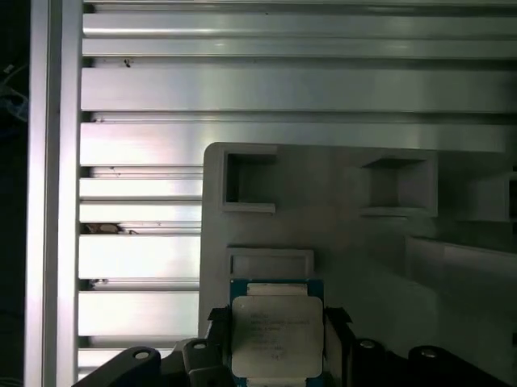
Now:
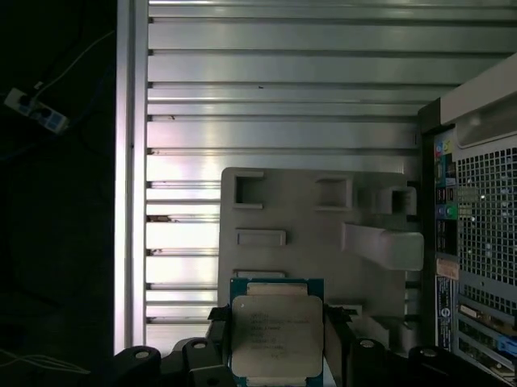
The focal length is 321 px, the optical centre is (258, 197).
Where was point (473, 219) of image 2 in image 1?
out of view
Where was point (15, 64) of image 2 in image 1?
out of view
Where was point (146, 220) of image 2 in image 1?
[80, 230]
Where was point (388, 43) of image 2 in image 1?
out of view
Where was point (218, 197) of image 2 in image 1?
[200, 193]
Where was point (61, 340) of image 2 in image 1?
hidden
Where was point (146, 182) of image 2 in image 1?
[80, 168]
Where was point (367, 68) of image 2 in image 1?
out of view
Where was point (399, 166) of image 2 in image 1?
[499, 142]
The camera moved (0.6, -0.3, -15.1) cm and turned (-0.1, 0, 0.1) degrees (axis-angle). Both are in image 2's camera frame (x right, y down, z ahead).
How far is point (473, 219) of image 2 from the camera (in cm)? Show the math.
In image 1: out of view, so can't triangulate
Estimated depth ≈ 29.9 cm
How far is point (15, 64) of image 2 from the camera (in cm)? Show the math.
In image 1: out of view, so can't triangulate
Estimated depth ≈ 119.6 cm
